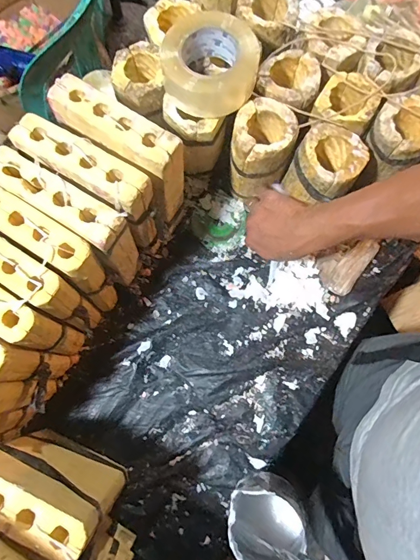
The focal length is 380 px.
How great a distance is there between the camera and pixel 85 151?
1.510 feet

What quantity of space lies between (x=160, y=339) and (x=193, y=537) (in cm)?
29.3

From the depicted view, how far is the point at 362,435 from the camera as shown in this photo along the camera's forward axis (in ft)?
1.542

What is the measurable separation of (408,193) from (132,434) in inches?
19.48

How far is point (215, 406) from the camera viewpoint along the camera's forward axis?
584mm

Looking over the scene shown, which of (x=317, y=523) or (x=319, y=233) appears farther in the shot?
(x=317, y=523)

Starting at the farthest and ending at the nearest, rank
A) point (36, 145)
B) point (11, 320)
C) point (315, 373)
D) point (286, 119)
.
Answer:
1. point (315, 373)
2. point (286, 119)
3. point (36, 145)
4. point (11, 320)

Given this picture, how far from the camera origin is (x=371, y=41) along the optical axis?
55.9 cm

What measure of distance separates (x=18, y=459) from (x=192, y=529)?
277mm

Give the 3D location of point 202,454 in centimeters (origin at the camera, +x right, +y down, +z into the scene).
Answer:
(-1.2, 26.7, 56.8)

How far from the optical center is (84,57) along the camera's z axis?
87.9 cm

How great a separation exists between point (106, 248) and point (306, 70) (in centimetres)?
38.2

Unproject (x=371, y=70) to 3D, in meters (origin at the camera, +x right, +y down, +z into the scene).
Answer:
(0.229, -0.296, 0.550)

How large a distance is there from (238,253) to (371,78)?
315 mm

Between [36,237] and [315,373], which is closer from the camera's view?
[36,237]

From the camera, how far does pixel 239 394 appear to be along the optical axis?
59.1 centimetres

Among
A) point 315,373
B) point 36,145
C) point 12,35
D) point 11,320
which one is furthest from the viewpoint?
point 12,35

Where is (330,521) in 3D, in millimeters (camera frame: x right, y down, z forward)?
(183, 366, 567)

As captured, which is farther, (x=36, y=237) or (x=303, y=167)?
(x=303, y=167)

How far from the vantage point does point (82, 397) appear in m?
0.585

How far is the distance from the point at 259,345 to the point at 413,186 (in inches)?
12.41

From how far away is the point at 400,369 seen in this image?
47.7cm

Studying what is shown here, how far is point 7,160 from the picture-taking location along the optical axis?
18.05 inches
